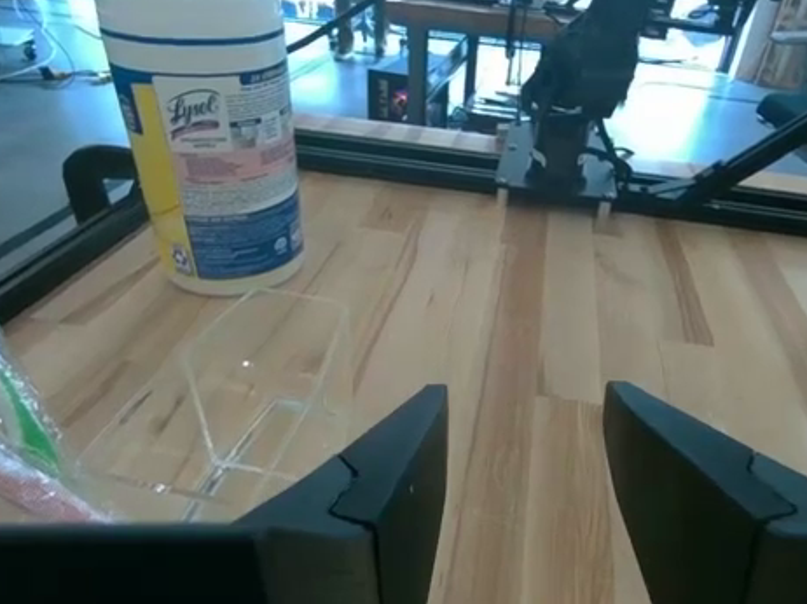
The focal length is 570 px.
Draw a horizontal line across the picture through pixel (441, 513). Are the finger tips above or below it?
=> Above
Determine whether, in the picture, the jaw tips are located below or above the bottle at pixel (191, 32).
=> Below
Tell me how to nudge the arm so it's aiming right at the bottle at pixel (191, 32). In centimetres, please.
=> 17.8 cm left / 9.1 cm up
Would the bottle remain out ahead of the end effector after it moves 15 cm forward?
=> Yes
